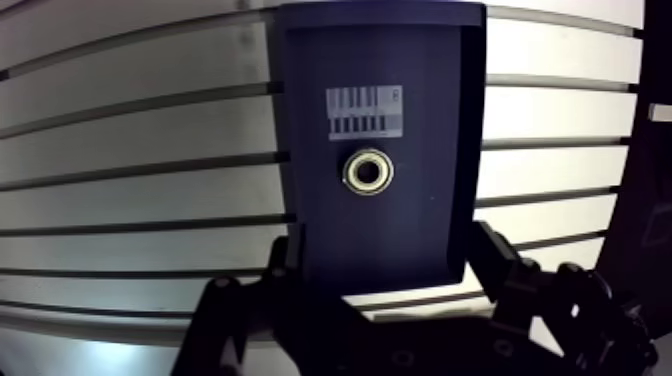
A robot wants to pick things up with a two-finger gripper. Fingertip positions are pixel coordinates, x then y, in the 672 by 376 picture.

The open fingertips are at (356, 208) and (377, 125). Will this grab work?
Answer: Yes

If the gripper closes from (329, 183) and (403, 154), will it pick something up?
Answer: Yes

